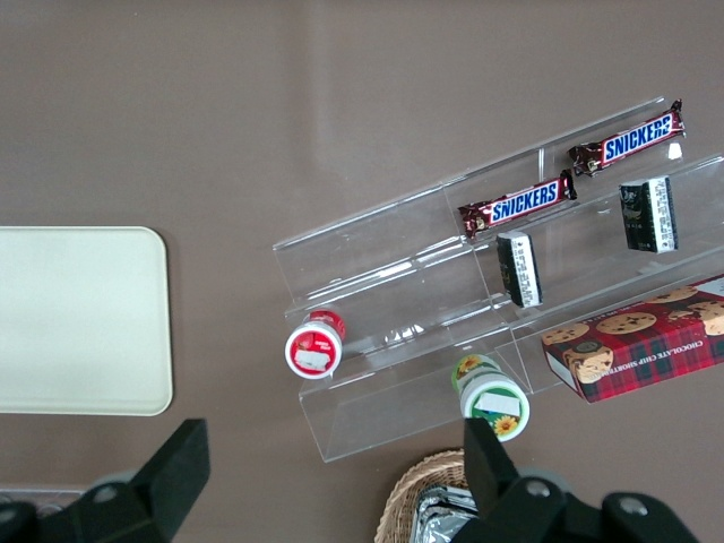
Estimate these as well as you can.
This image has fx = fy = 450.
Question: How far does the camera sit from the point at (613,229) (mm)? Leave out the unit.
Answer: 566

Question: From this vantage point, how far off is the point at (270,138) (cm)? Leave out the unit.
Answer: 56.8

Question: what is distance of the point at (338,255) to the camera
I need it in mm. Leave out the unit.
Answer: 579

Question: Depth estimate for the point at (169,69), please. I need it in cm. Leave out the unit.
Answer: 56.4

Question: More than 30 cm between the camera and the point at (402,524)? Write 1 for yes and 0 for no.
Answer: 1

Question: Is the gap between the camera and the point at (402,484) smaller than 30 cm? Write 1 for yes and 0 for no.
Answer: 0

